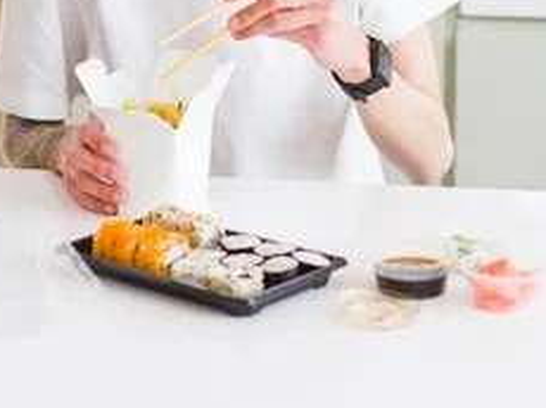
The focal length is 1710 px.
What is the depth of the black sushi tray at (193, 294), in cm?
147.7
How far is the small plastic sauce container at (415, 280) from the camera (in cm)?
149.0
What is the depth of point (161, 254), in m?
1.51
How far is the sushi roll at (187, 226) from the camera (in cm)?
156.9
